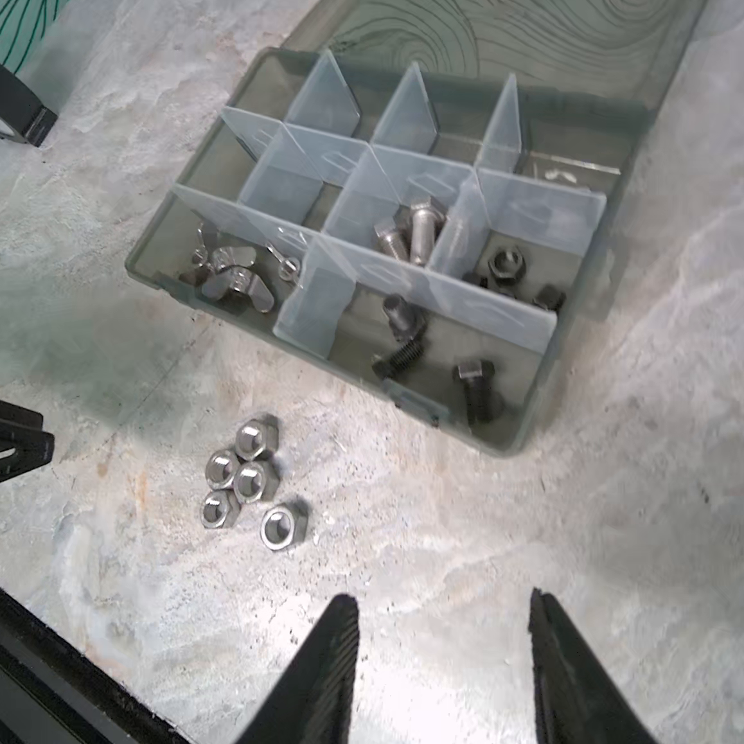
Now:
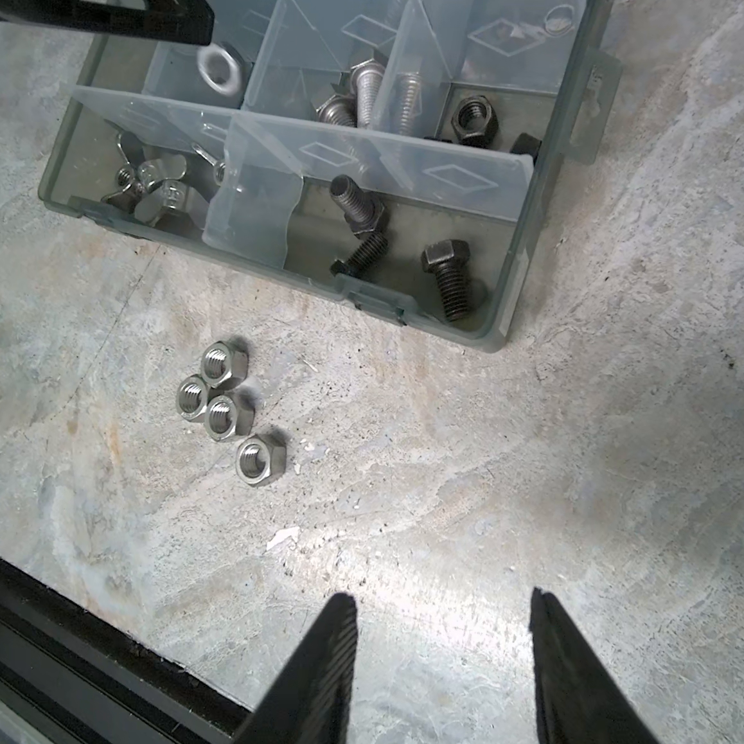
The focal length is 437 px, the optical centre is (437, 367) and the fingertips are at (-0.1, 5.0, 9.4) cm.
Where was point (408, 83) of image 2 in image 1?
[458, 230]
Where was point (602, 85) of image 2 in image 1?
[614, 262]
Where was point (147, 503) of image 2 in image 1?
[164, 553]
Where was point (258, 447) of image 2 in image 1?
[283, 514]
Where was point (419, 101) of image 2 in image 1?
[465, 244]
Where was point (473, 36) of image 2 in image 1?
[514, 205]
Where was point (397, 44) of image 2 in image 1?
[455, 207]
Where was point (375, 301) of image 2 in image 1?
[414, 405]
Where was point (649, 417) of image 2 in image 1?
[637, 535]
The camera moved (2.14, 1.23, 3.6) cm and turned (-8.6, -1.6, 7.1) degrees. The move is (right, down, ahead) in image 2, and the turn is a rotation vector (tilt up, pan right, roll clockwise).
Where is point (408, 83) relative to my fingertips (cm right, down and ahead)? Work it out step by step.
In image 1: (458, 230)
Lens distortion: small, but non-square pixels can throw off triangulation
Depth ≈ 19.7 cm
Right of the camera ≈ -1.3 cm
Down from the camera ≈ -12.1 cm
Offset = (right, down, depth) − fingertips = (-1.3, -12.1, 19.7) − (-0.1, 5.0, 9.4) = (-1.2, -17.1, 10.3) cm
Between the fingers? no
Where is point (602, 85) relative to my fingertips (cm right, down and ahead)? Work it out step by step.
In image 1: (614, 262)
Lens distortion: small, but non-square pixels can throw off triangulation
Depth ≈ 17.2 cm
Right of the camera ≈ 6.5 cm
Down from the camera ≈ -10.5 cm
Offset = (right, down, depth) − fingertips = (6.5, -10.5, 17.2) − (-0.1, 5.0, 9.4) = (6.6, -15.5, 7.8) cm
Between the fingers? no
